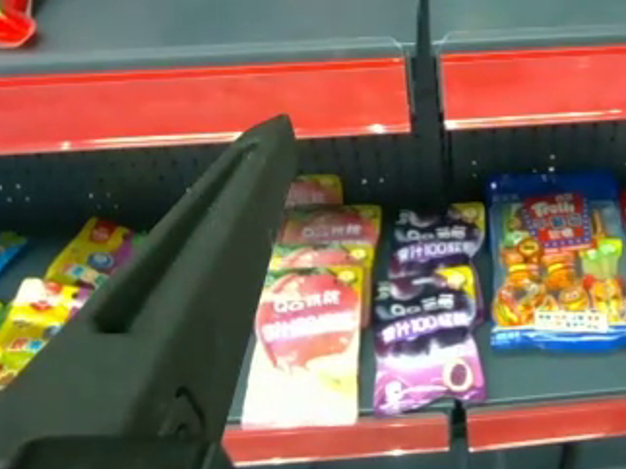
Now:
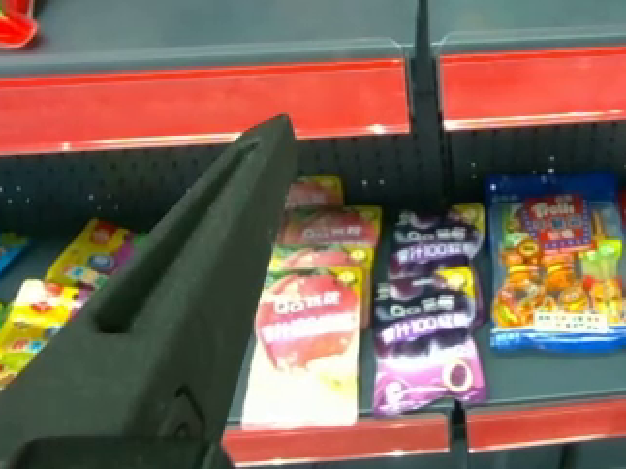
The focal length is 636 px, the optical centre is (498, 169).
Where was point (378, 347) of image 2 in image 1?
[378, 347]
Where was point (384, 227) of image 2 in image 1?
[384, 226]
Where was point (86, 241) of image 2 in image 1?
[85, 239]
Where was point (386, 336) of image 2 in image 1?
[386, 335]
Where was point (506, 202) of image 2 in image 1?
[507, 201]
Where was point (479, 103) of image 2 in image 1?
[480, 102]
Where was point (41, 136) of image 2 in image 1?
[40, 135]
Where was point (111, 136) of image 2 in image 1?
[110, 135]
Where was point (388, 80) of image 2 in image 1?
[388, 79]
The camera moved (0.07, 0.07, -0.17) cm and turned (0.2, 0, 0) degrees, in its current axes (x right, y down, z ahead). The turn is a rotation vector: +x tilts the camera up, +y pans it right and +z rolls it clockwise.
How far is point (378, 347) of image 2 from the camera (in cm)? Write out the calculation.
In image 1: (378, 347)
Lens distortion: small
Without the rotation = (378, 347) rotated by (-0.2, 0, 0) degrees = (378, 349)
Disparity in y = 349 - 347 = 2 px, too small to triangulate
Estimated depth ≈ 64.6 cm
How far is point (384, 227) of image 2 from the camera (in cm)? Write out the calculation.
In image 1: (384, 226)
Lens distortion: small
Without the rotation = (384, 226) rotated by (-0.2, 0, 0) degrees = (384, 228)
Disparity in y = 228 - 227 = 1 px, too small to triangulate
Estimated depth ≈ 77.2 cm
